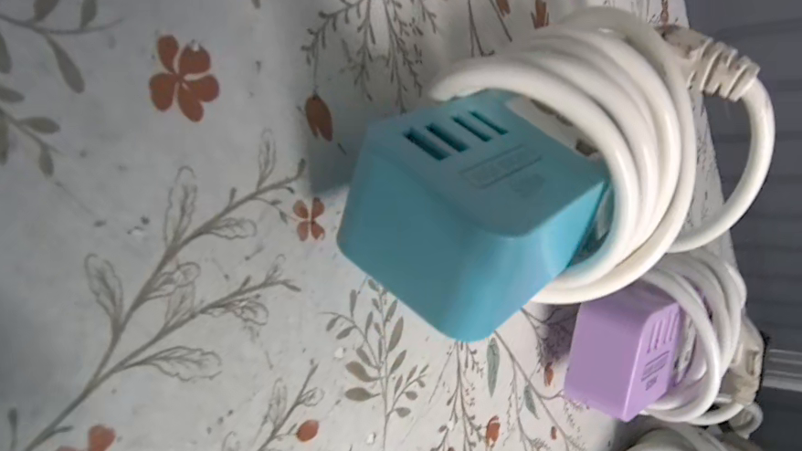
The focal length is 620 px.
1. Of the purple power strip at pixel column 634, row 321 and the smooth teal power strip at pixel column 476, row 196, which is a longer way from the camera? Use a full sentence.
Of the two, the purple power strip at pixel column 634, row 321 and the smooth teal power strip at pixel column 476, row 196, the farther is the purple power strip.
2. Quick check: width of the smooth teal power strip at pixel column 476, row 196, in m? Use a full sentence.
Width-wise, the smooth teal power strip at pixel column 476, row 196 comes in at 0.058 m.
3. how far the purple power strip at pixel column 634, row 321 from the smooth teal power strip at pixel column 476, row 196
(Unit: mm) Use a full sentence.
Between the purple power strip at pixel column 634, row 321 and the smooth teal power strip at pixel column 476, row 196, the distance is 132 mm.
